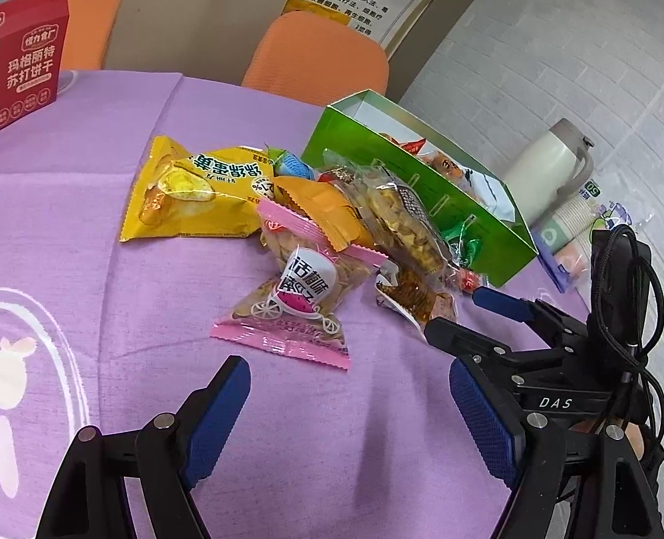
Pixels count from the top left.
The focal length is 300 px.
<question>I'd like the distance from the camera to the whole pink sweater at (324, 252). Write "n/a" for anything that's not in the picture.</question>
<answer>n/a</answer>
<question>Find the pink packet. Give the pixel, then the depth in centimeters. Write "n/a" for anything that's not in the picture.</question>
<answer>(295, 296), 14.1 cm</answer>
